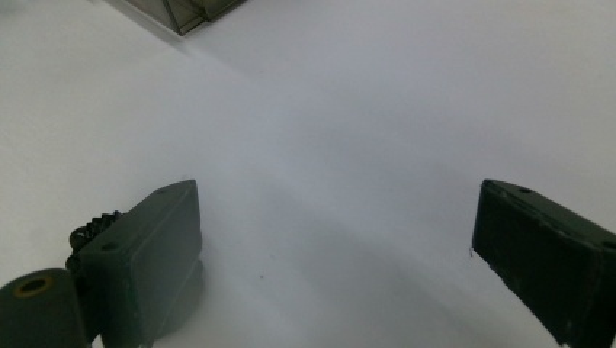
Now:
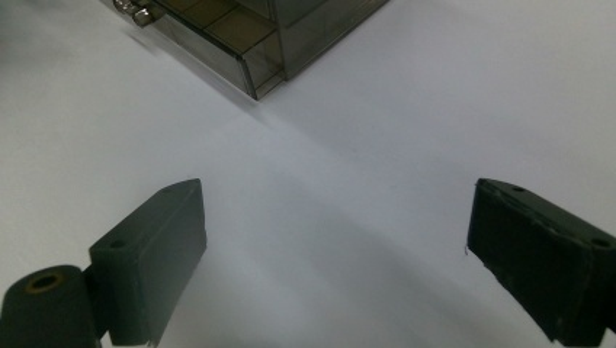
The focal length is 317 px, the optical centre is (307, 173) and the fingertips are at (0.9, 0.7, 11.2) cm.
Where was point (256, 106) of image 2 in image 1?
[181, 41]
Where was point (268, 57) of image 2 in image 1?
[192, 2]
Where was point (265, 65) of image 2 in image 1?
[189, 8]
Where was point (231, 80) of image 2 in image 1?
[157, 19]
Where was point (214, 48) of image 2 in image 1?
out of view
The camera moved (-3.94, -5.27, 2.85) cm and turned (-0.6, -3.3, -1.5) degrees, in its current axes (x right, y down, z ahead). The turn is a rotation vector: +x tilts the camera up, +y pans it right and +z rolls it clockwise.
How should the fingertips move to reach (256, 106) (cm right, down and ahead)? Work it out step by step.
Match in image 1: (181, 41)
Lens distortion: small
Without the rotation = (181, 41) rotated by (0.6, 3.3, 1.5) degrees = (205, 37)
Parallax in y = 37 - 106 = -69 px
Pixels from centre = 37 - 173 = -136 px
Depth = (focal length * move down - pixels from centre * move ahead) / parallax = (317 * (-5.27) - (-136) * 2.85) / (-69) = (-1670.59 - (-387.6)) / (-69) = -1282.99 / (-69) = 18.6 cm
Right of the camera = (x - centre x) * depth / focal length = (256 - 307) * 18.6 / 317 = -3.0 cm
Down from the camera = (y - centre y) * depth / focal length = (106 - 173) * 18.6 / 317 = -3.9 cm
From the fingertips = (right, down, depth) - fingertips = (-3.0, -3.9, 18.6) - (0.9, 0.7, 11.2) = (-3.9, -4.6, 7.4) cm
Would closing now pinch that exact spot? no
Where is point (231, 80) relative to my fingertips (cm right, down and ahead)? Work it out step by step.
Match in image 1: (157, 19)
Lens distortion: small
Without the rotation = (157, 19) rotated by (0.6, 3.3, 1.5) degrees = (182, 15)
Parallax in y = 15 - 80 = -65 px
Pixels from centre = 15 - 173 = -158 px
Depth = (focal length * move down - pixels from centre * move ahead) / parallax = (317 * (-5.27) - (-158) * 2.85) / (-65) = (-1670.59 - (-450.3)) / (-65) = -1220.29 / (-65) = 18.8 cm
Right of the camera = (x - centre x) * depth / focal length = (231 - 307) * 18.8 / 317 = -4.5 cm
Down from the camera = (y - centre y) * depth / focal length = (80 - 173) * 18.8 / 317 = -5.5 cm
From the fingertips = (right, down, depth) - fingertips = (-4.5, -5.5, 18.8) - (0.9, 0.7, 11.2) = (-5.4, -6.2, 7.6) cm
Would closing now pinch that exact spot? no
